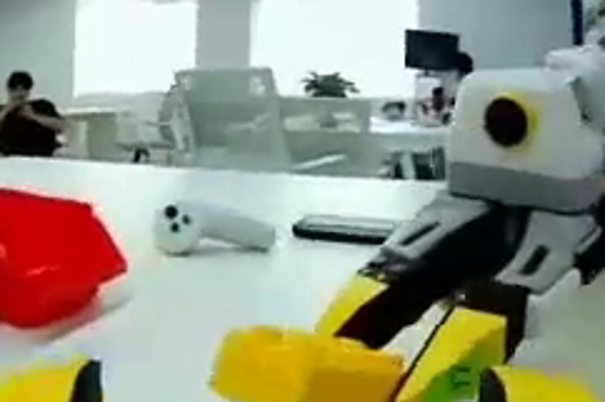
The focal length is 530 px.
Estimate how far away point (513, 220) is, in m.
0.23
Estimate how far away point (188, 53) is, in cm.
518.5
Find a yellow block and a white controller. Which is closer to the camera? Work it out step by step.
Yellow block: pixel (293, 378), depth ≈ 11.6 cm
White controller: pixel (181, 223), depth ≈ 53.4 cm
Depths: 11.6 < 53.4
Answer: yellow block
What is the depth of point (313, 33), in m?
4.82
